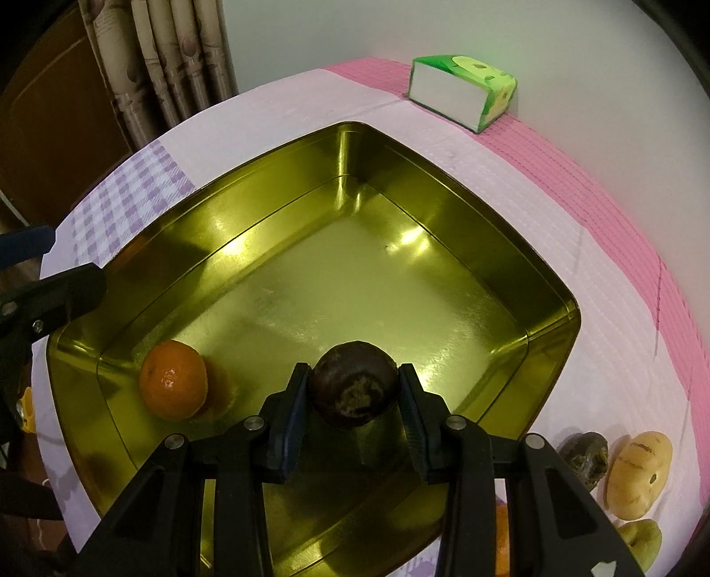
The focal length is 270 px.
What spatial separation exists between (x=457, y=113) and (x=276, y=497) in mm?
360

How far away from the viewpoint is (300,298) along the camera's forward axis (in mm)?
147

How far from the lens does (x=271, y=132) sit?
0.212m

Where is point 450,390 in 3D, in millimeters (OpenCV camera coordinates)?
(51, 46, 131)

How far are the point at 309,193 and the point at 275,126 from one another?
0.374 ft

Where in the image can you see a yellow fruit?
[637,475]

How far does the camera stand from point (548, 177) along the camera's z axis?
0.219 meters

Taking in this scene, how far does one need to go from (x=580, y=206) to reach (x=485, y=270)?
0.648 ft

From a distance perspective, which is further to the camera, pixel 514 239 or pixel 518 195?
pixel 518 195

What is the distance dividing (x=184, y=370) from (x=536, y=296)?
0.576ft

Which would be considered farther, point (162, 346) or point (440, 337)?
point (440, 337)

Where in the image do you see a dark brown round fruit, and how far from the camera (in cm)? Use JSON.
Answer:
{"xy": [354, 389], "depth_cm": 10.3}

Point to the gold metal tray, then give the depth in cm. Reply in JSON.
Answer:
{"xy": [444, 187], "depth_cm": 13.2}

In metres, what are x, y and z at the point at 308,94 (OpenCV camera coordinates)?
(-0.053, -0.245, 0.251)

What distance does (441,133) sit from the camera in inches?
8.92

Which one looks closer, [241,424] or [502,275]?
[241,424]

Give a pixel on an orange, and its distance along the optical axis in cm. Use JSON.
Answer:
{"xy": [173, 385], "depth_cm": 9.5}

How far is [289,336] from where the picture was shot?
13.8cm

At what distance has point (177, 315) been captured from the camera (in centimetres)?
13.8

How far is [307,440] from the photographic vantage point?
0.388 ft

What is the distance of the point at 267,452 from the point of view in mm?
68
